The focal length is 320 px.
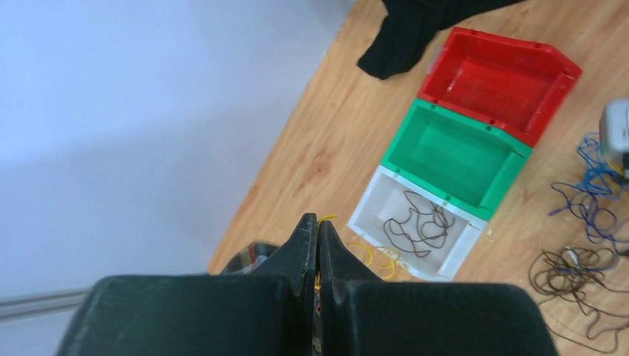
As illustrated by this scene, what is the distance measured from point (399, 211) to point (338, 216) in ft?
0.441

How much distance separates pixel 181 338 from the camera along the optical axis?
0.098 ft

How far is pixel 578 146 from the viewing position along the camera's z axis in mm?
446

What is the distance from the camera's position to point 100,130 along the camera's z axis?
510 mm

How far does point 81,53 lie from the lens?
1.443 feet

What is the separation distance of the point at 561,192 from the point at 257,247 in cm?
58.5

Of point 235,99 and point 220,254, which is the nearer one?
point 235,99

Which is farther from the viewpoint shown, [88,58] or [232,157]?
[232,157]

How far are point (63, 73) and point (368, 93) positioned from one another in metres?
0.503

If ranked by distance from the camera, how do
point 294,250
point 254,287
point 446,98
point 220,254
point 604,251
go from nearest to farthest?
point 254,287, point 294,250, point 604,251, point 446,98, point 220,254

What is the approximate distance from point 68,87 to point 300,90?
0.437 m

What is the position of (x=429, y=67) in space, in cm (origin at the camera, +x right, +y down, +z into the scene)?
(20.0, -21.0, 58.5)

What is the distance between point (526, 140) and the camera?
446 mm

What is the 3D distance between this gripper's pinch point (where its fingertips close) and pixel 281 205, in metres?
0.610

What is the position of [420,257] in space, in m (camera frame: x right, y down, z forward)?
(0.169, 0.129, 0.540)

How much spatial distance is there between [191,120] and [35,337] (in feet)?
1.529

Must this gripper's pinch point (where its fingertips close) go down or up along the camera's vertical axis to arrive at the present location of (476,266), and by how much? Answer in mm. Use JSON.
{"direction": "down", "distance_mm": 116}

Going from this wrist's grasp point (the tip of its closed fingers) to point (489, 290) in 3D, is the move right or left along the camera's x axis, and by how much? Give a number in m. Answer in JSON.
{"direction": "right", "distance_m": 0.018}

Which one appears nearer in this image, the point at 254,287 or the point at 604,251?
the point at 254,287

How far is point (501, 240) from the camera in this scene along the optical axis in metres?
0.488

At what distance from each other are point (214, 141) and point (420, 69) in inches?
16.99

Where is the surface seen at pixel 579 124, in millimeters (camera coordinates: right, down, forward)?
(368, -80, 448)

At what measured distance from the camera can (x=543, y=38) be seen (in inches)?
19.15

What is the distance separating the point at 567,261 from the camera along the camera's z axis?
0.438 meters

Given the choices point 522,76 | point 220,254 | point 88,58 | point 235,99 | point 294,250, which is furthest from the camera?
point 220,254

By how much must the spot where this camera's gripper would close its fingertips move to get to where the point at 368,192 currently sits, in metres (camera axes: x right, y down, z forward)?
(0.081, 0.000, 0.386)

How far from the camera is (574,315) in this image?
0.428m
